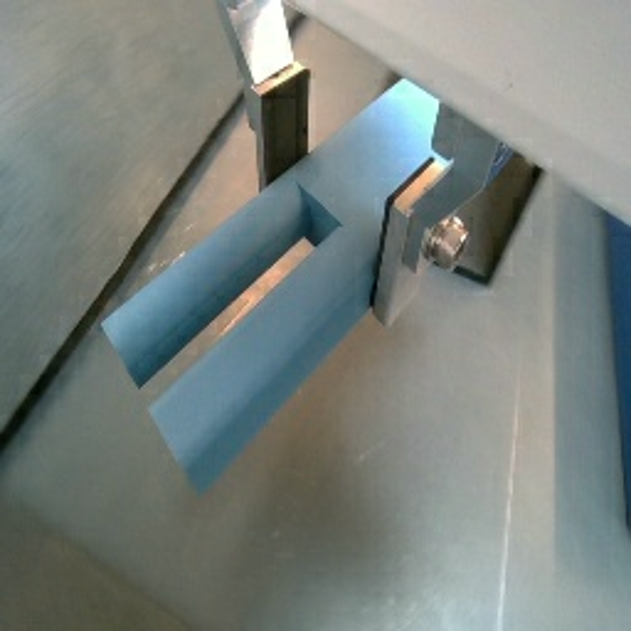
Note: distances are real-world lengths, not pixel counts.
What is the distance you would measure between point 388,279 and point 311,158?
0.06 m

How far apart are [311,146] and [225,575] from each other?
0.806 ft

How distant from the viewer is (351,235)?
140 millimetres

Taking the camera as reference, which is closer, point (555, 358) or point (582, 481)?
point (582, 481)

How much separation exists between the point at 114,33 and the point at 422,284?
24.9 centimetres

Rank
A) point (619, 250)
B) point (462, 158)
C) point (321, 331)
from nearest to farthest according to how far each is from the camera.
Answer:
point (462, 158), point (321, 331), point (619, 250)

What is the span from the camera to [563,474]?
0.20 meters

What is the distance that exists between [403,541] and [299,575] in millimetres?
52

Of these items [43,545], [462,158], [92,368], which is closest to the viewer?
[462,158]

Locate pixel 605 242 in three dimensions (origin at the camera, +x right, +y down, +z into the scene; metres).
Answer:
(0.218, -0.041, 0.280)

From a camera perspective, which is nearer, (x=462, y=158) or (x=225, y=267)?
(x=462, y=158)

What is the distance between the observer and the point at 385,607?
0.17 m

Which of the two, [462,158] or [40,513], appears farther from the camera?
[40,513]

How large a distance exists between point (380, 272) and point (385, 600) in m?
0.12

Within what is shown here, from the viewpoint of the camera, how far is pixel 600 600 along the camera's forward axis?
17.9 cm

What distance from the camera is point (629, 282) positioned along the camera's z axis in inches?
9.46

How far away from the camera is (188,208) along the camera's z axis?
285 mm

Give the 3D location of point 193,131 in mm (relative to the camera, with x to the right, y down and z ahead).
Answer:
(-88, -108, 297)

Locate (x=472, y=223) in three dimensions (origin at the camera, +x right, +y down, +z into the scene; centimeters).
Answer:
(11.7, -5.1, 27.5)

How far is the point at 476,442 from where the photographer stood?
0.692ft

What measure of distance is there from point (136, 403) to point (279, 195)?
129 mm

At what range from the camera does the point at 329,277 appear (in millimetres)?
132

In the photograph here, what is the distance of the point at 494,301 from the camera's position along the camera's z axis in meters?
0.25
